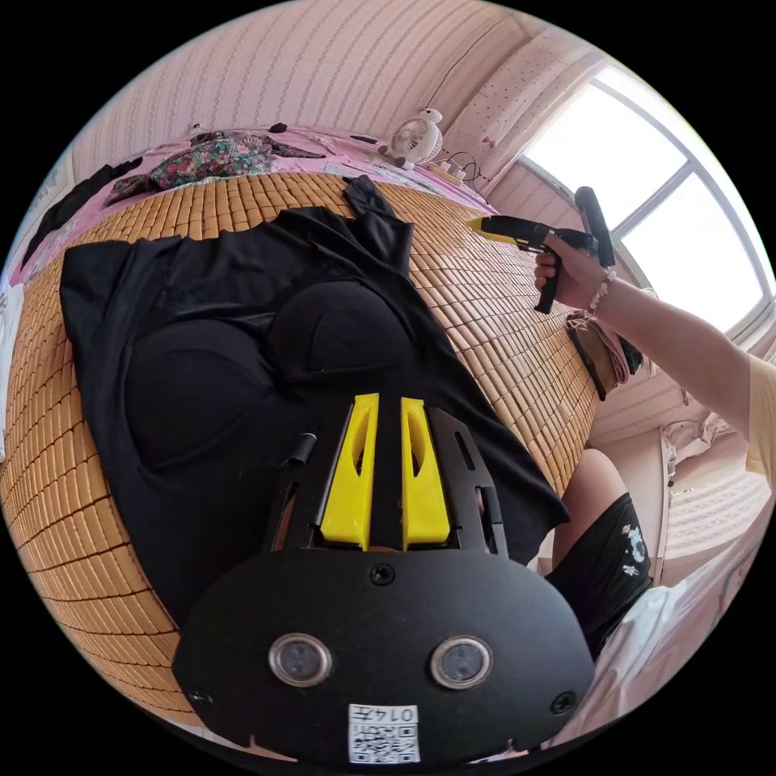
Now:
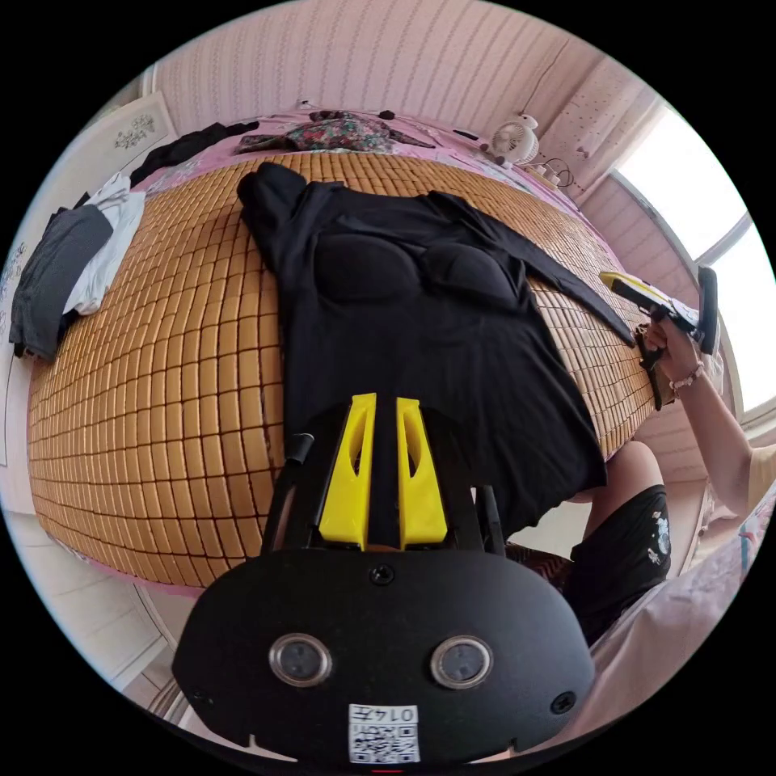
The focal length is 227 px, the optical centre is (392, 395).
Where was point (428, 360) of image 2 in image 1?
hidden
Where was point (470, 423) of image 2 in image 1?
hidden
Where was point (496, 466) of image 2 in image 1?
hidden
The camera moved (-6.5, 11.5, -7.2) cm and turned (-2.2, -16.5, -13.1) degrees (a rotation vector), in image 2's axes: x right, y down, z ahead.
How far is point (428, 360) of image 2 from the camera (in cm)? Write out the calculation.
Match in image 1: hidden, so can't triangulate
Estimated depth: about 24.4 cm
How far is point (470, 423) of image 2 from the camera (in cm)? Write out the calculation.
Match in image 1: hidden, so can't triangulate
Estimated depth: about 23.6 cm
